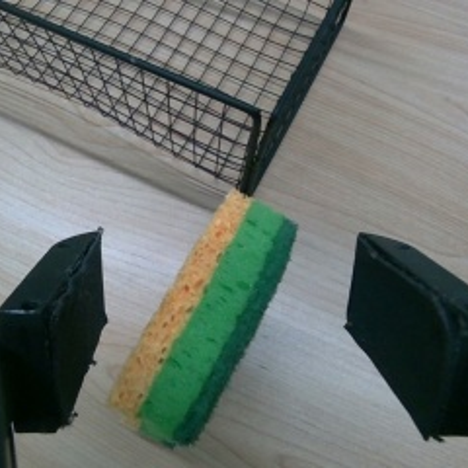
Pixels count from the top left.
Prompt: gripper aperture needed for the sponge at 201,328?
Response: about 2.7 centimetres

